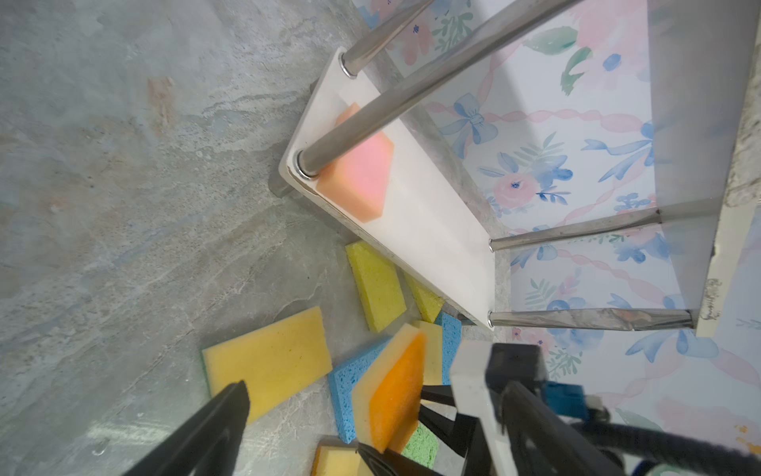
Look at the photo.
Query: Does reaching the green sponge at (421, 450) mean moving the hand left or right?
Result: right
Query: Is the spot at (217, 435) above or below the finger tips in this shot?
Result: Below.
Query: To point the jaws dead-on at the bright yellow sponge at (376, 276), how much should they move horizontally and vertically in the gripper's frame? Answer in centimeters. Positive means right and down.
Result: [0.2, 12.5]
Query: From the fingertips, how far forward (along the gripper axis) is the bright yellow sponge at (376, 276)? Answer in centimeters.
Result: 25.8
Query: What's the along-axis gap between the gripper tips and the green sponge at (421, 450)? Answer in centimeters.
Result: 15.5
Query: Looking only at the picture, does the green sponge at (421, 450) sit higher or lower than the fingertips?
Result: Lower.
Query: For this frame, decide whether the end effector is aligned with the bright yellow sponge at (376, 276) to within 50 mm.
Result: No.
